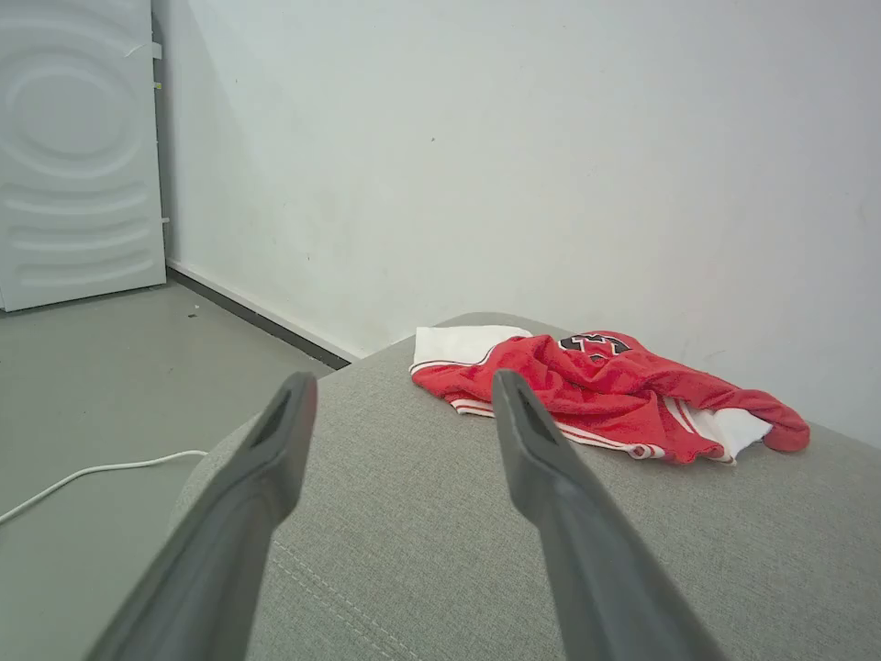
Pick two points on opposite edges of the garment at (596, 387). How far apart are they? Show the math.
Actual size ≈ 38.9 cm
Edges: (415, 340), (808, 442)
Size in pixels = √((808 - 415)² + (442 - 340)²) = 406 px
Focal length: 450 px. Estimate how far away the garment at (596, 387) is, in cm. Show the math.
Distance from the camera = focal length × actual size / size in pixels = 450 × 38.9 / 406 = 43.1 cm
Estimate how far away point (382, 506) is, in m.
0.311
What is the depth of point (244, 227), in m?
1.282
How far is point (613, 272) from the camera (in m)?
0.732
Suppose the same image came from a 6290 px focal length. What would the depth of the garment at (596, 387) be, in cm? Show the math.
Distance from the camera = focal length × actual size / size in pixels = 6290 × 38.9 / 406 = 602.7 cm
